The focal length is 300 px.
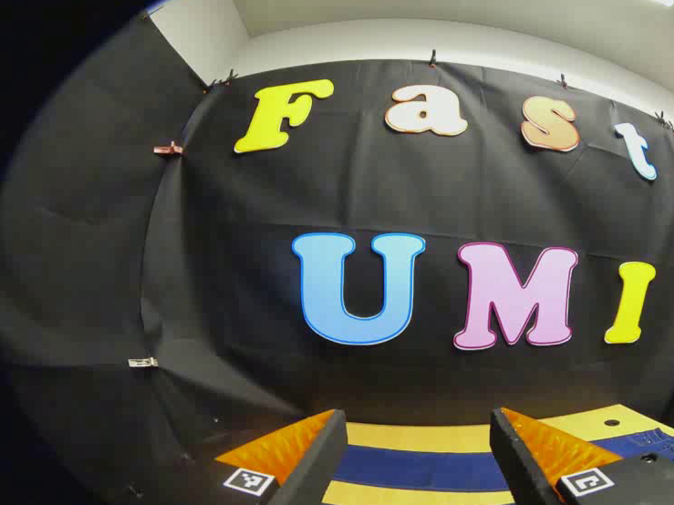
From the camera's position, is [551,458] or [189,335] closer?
[551,458]

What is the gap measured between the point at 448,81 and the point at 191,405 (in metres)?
1.345

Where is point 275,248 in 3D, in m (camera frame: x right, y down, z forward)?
(-0.161, -0.014, 0.755)

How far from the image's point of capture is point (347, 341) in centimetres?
71.9

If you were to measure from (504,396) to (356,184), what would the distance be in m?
0.808

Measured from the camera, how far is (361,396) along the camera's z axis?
0.760m

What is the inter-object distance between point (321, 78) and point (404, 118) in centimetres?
35.8

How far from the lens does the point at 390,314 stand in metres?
0.689

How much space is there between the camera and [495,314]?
64.3cm

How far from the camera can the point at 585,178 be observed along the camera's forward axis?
0.599 metres

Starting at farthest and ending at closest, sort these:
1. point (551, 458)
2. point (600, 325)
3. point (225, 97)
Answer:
point (225, 97) → point (600, 325) → point (551, 458)

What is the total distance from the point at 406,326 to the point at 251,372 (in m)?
0.505

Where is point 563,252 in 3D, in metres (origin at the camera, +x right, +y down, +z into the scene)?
(0.596, -0.017, 0.610)

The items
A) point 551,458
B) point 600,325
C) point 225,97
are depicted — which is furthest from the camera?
point 225,97

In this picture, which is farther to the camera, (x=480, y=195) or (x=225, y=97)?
(x=225, y=97)

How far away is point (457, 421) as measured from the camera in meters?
0.705

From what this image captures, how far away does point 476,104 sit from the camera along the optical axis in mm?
684

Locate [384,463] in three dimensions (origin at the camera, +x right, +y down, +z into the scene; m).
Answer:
(0.075, 0.599, 0.551)

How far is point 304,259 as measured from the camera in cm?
73.2

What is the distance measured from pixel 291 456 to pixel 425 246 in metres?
0.635

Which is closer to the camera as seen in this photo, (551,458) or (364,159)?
(551,458)

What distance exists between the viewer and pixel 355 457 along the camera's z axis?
0.593 metres

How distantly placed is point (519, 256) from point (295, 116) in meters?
0.787
